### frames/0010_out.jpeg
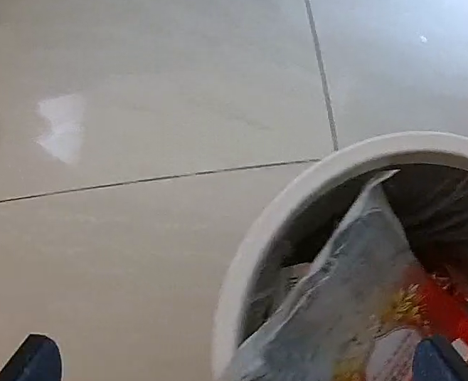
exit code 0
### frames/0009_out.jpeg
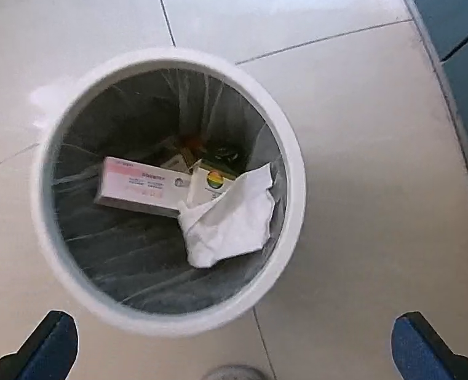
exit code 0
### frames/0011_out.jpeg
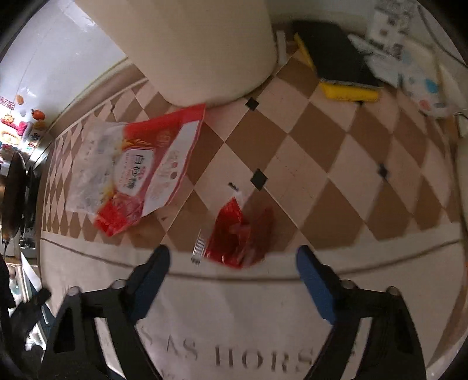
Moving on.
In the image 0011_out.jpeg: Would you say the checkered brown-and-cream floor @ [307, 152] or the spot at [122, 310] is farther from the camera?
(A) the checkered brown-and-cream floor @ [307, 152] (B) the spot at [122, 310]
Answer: A
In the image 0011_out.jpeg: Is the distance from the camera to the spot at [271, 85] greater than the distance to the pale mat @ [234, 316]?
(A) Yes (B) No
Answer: A
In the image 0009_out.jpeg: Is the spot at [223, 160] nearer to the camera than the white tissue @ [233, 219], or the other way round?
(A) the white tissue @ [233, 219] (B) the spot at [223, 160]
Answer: A
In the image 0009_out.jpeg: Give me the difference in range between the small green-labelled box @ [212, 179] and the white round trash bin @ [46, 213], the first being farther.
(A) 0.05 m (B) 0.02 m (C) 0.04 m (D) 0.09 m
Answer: D
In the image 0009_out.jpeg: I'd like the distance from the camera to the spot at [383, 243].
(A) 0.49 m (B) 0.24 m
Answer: A
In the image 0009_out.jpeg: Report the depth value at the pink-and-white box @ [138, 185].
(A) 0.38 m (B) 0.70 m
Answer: A
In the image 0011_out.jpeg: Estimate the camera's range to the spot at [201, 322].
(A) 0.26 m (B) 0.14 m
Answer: B
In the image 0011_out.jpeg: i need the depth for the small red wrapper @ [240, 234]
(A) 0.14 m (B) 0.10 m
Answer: A
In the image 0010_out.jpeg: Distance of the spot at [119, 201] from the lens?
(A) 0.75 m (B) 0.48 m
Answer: B
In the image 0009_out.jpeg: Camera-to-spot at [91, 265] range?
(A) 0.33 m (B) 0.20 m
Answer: A
